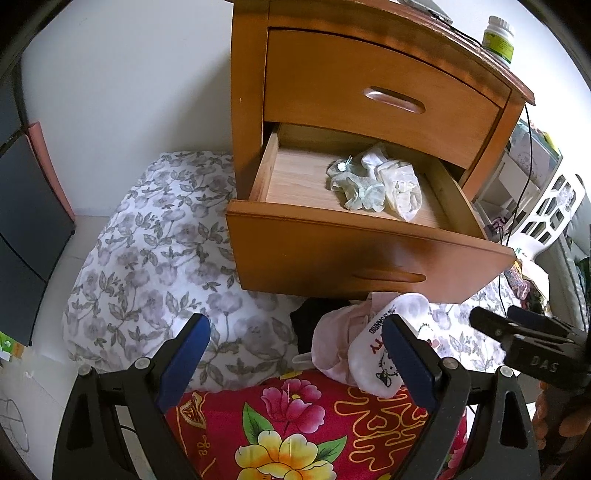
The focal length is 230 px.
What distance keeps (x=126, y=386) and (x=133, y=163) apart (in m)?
1.025

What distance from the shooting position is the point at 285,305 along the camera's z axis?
0.415m

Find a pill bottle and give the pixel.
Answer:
(498,35)

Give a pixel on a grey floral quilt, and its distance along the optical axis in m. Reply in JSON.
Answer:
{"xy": [155, 258], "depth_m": 0.438}

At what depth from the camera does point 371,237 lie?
198 millimetres

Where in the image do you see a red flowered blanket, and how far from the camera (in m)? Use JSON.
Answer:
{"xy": [295, 424], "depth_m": 0.178}

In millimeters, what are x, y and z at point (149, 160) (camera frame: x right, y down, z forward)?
(-593, -377, 728)

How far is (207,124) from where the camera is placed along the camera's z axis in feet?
2.044

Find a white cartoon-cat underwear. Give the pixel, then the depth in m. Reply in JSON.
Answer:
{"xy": [376, 354], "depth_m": 0.202}

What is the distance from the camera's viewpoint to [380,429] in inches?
6.57

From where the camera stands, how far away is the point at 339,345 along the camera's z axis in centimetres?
26.4

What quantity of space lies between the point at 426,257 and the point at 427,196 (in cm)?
25.4

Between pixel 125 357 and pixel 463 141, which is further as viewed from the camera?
pixel 125 357

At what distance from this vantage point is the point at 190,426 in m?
0.207

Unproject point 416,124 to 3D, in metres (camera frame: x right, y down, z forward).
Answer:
(0.184, -0.195, 0.266)

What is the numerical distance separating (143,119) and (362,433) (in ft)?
3.288

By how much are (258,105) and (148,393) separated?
32.9cm

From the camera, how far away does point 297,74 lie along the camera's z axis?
230 mm

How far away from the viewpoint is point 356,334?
0.261 meters

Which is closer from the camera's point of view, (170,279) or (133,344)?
(133,344)

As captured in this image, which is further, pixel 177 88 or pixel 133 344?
pixel 177 88
